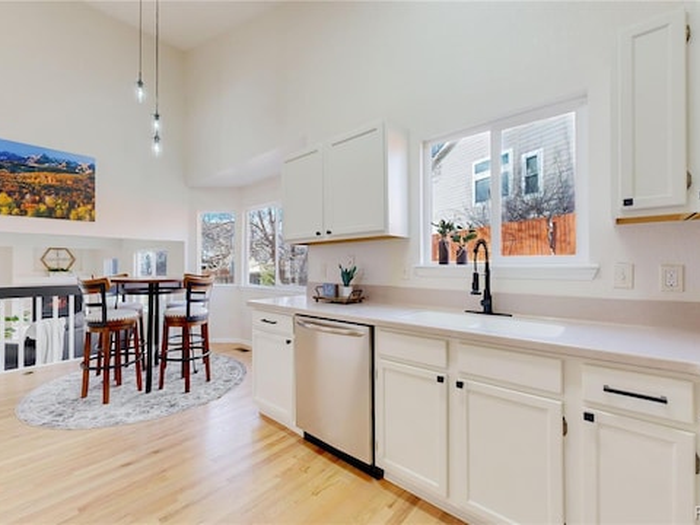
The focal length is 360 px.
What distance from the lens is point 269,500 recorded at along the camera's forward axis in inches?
69.9

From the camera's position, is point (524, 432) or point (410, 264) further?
point (410, 264)

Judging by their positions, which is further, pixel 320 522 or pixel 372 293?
pixel 372 293

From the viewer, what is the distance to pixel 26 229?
3.70m

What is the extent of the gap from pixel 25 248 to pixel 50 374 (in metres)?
2.62

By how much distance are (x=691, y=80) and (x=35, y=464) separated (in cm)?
363

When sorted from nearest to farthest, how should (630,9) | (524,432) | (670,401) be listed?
(670,401)
(524,432)
(630,9)

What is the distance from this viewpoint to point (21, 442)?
218cm

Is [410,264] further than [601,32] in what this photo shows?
Yes

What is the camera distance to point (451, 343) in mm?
1704

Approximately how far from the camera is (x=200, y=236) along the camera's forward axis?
5.26m

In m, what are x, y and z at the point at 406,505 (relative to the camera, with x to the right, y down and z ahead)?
(0.27, 1.20, 1.80)

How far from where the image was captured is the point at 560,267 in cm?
195

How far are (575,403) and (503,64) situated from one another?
72.3 inches

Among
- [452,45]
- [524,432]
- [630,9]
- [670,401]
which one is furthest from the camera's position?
[452,45]

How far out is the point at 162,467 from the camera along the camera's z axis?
6.61ft

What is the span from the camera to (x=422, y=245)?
2.54 meters

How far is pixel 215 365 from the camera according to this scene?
395cm

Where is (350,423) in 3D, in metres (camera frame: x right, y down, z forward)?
(-0.01, 0.93, 2.08)

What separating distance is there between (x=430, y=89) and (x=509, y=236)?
111 cm

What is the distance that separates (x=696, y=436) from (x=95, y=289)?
3538mm

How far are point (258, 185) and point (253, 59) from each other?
157 cm

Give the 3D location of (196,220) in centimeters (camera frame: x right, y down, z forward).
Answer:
(-232, -63, 522)
